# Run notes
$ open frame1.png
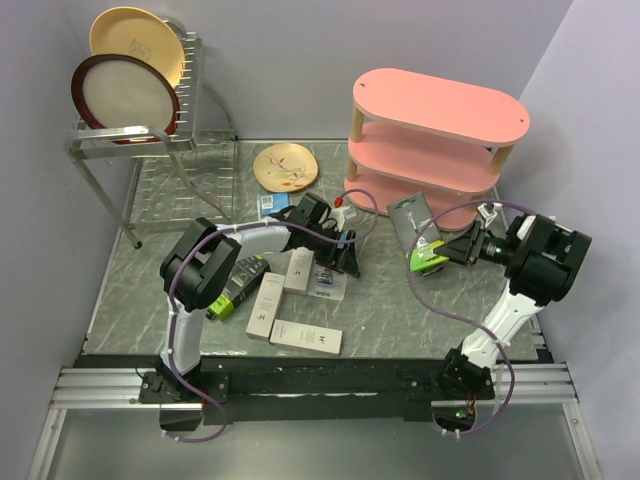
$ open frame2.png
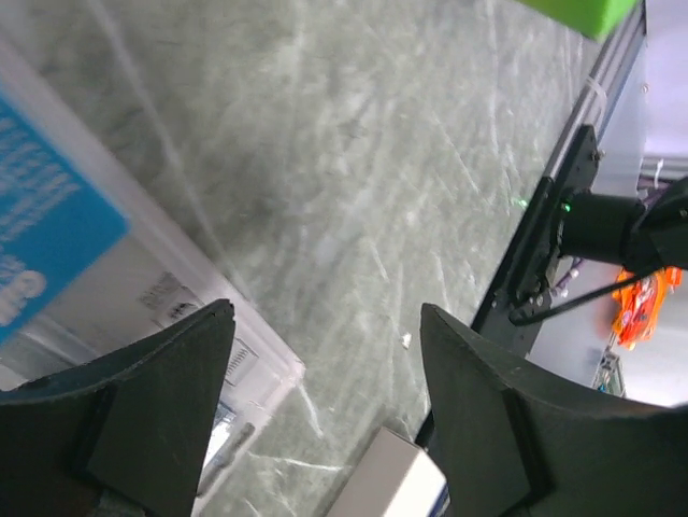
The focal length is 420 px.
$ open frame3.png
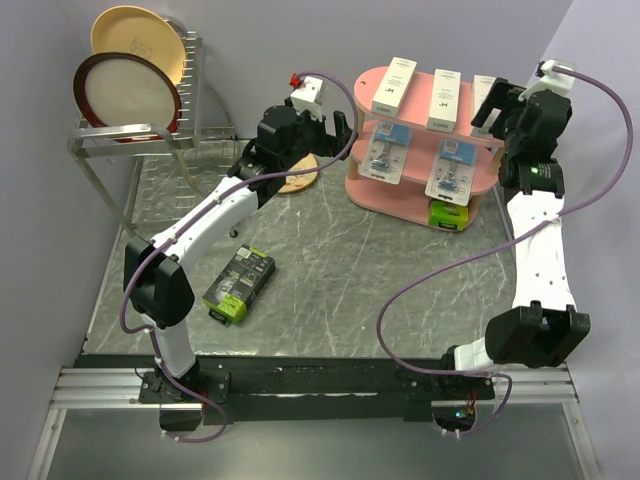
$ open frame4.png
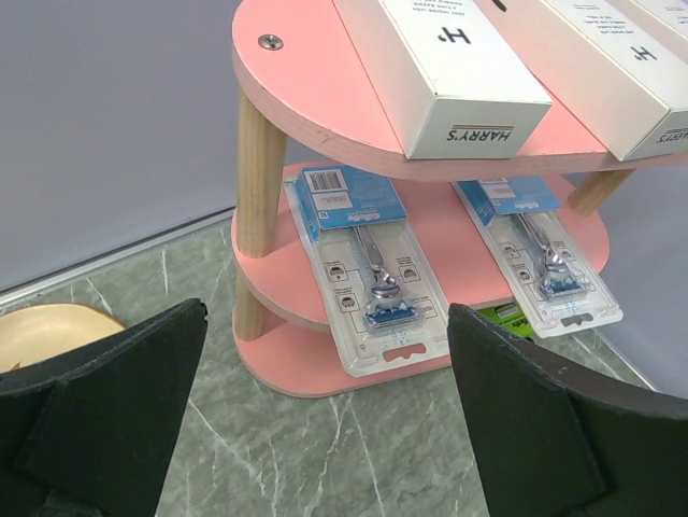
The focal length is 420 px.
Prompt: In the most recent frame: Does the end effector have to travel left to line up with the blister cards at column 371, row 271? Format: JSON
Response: {"answer": false}

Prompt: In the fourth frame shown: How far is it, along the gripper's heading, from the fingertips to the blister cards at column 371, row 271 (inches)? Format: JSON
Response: {"answer_in": 5.0}

